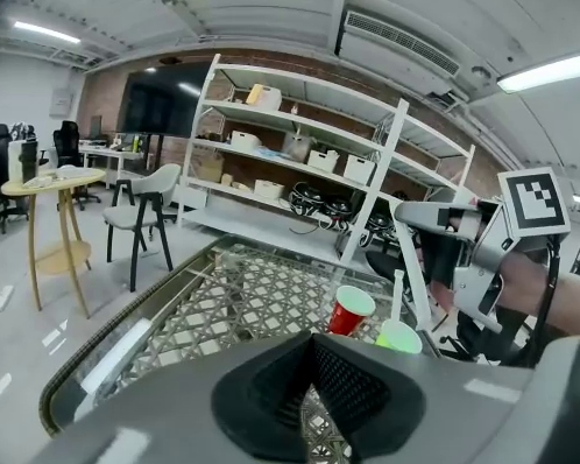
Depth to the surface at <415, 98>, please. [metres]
1.753
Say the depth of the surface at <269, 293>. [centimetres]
38.8
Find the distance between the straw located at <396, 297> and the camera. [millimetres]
246
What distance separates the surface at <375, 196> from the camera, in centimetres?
161.1
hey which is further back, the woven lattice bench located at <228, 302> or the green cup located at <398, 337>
woven lattice bench
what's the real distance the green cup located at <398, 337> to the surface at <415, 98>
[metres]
2.942
